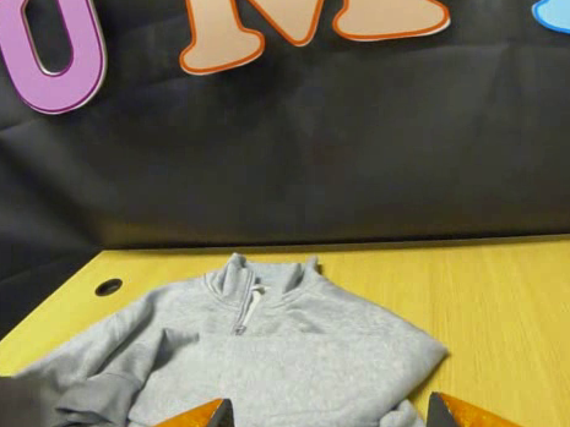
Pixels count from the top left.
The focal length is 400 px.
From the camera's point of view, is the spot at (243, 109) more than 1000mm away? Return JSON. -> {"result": false}
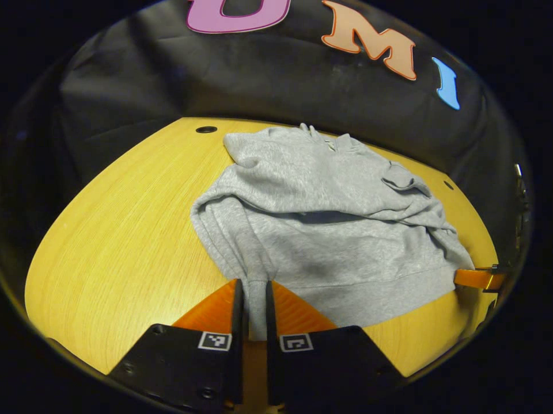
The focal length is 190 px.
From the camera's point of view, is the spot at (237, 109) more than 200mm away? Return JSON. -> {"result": true}
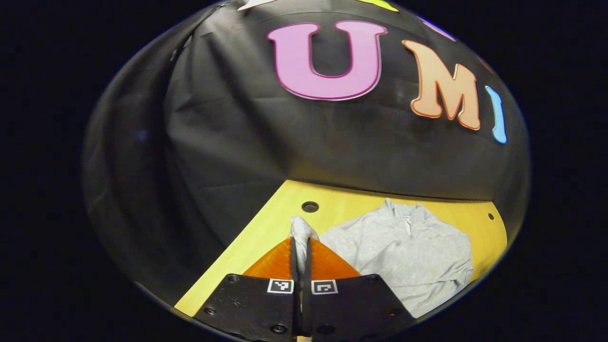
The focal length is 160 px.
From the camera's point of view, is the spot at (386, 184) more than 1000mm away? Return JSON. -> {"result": false}
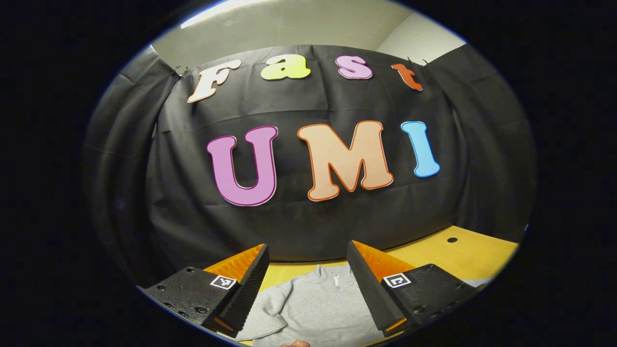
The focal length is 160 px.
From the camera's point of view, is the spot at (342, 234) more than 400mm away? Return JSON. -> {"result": true}
